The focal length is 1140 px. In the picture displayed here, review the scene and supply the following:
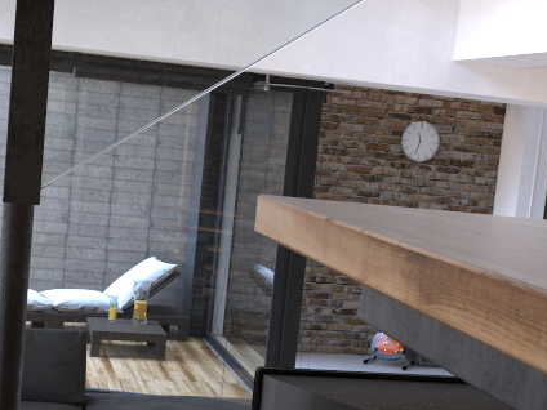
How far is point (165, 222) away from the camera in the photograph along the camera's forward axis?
6976mm

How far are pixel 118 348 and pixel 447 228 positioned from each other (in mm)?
6485

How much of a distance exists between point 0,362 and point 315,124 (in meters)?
5.97

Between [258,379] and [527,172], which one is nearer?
[258,379]

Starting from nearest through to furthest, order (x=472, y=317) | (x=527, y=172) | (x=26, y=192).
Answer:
(x=472, y=317)
(x=26, y=192)
(x=527, y=172)

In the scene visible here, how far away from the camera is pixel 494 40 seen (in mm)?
5974

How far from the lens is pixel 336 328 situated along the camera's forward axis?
10260 millimetres

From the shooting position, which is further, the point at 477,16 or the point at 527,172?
the point at 527,172

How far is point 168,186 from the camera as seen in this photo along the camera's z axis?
6.96 m

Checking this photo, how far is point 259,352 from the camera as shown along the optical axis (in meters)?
6.99

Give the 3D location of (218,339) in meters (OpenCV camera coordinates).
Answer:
(-0.34, 0.83, 7.00)

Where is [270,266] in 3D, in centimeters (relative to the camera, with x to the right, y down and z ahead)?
(-2, 37, 695)

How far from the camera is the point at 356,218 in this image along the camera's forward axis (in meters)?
0.71

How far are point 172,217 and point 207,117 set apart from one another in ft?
2.09

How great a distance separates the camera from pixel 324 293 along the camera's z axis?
10209 mm

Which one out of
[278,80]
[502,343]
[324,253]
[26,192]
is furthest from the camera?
[278,80]

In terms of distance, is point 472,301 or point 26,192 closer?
point 472,301

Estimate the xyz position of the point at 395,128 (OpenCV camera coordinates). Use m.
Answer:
(1.08, -0.68, 10.23)

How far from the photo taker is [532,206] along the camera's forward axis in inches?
398

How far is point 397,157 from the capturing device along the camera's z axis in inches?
404

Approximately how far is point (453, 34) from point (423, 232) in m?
5.98

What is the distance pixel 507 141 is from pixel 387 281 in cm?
1002

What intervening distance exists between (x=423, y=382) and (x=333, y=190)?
9175 millimetres
